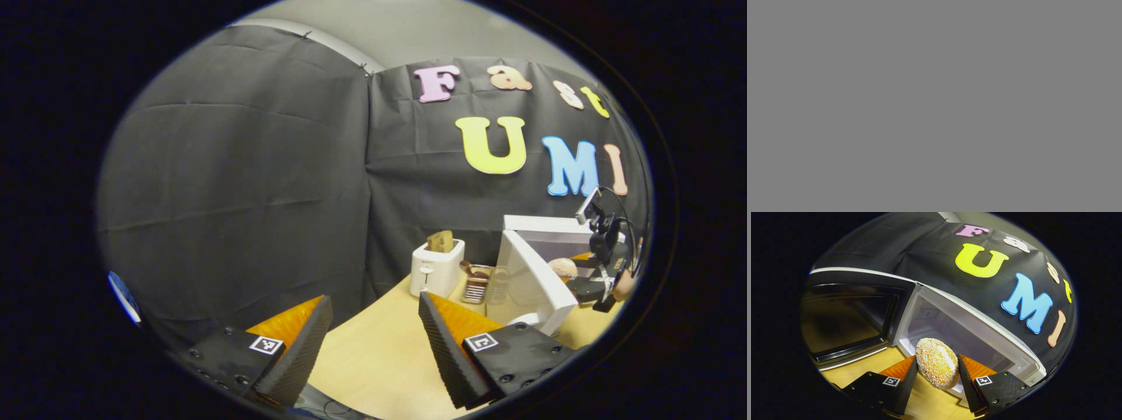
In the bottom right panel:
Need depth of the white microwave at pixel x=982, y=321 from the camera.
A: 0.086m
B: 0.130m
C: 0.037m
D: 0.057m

B: 0.130m

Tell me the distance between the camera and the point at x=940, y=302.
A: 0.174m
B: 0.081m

A: 0.174m

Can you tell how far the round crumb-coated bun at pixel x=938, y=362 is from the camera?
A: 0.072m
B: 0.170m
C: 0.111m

C: 0.111m

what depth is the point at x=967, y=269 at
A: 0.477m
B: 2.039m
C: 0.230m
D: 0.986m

A: 0.477m

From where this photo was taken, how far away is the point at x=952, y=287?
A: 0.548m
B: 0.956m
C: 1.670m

A: 0.548m

